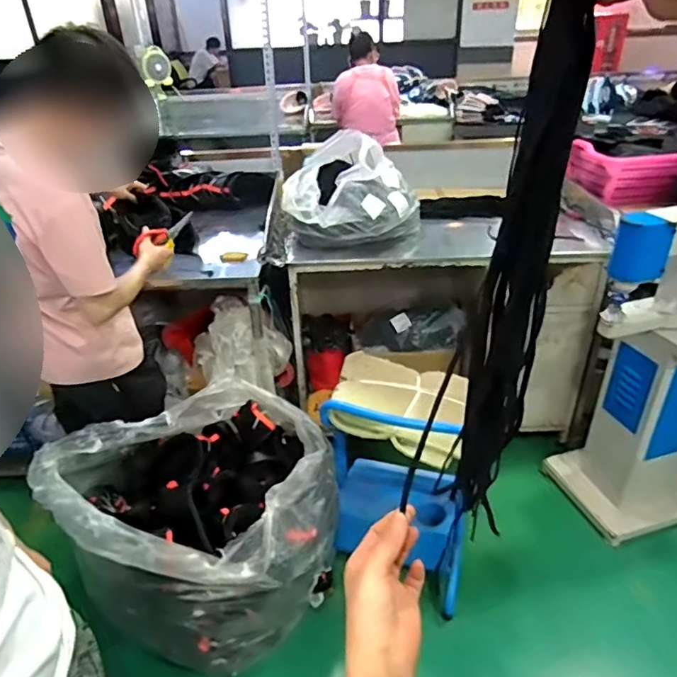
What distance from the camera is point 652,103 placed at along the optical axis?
184.8 cm

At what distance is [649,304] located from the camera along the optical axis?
1.507 meters

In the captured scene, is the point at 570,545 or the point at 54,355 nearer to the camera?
the point at 54,355

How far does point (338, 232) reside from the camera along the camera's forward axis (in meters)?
1.669

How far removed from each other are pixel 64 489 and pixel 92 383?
11.35 inches

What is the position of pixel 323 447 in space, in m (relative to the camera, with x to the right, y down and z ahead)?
(-0.040, 0.277, 1.359)

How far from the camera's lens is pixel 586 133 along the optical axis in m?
1.912

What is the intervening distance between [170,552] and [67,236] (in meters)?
0.672

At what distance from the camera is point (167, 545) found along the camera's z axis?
3.554 ft

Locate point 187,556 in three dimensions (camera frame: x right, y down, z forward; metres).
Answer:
(-0.310, 0.447, 1.087)

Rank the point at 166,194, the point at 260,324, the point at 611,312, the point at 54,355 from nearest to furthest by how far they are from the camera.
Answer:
the point at 54,355
the point at 611,312
the point at 260,324
the point at 166,194

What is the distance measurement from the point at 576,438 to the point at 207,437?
1.346 metres

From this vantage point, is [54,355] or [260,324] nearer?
[54,355]

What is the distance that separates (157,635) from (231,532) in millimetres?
317

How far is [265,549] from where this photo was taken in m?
1.133

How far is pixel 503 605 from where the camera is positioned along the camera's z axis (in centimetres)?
150.4

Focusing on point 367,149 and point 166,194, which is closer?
point 367,149

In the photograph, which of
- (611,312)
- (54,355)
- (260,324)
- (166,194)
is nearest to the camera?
(54,355)

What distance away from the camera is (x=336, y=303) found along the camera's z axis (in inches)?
88.29

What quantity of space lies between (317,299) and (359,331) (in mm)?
232

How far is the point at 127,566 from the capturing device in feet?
3.513

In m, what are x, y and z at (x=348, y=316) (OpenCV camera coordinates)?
(0.042, -0.094, 2.235)

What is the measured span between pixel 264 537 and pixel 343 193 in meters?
0.966
